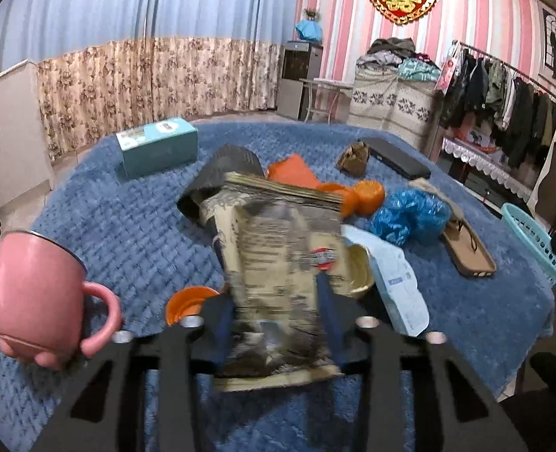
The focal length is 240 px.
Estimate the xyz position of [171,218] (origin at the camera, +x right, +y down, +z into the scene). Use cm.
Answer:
(-10.3, -0.7, 21.4)

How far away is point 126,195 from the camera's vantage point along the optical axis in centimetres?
22.9

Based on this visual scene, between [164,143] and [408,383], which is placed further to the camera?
[164,143]

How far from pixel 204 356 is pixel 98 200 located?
0.250 meters

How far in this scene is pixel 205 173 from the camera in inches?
7.76

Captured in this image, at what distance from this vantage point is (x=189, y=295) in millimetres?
143

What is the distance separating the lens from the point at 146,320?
0.132m

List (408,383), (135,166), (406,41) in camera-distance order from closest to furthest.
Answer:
(408,383)
(135,166)
(406,41)

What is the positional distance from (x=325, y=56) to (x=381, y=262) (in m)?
3.106

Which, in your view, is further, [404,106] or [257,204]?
[404,106]

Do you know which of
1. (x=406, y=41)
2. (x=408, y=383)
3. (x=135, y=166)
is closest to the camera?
(x=408, y=383)

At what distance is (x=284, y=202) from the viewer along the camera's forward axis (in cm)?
14.5

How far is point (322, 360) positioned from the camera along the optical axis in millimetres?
114

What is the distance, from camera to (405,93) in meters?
1.609

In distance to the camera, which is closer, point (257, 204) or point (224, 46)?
point (257, 204)

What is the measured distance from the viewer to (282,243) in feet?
0.429

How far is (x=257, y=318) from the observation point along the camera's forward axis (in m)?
0.106

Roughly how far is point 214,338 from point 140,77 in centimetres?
237.9

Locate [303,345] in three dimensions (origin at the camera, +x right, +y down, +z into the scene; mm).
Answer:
(13, 62, 111)

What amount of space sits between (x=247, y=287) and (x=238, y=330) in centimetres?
2.2

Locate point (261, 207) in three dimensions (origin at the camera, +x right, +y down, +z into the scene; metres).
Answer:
(-0.009, -0.011, 0.134)

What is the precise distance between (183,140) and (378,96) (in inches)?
83.57

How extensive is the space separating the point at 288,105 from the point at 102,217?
115.50 inches
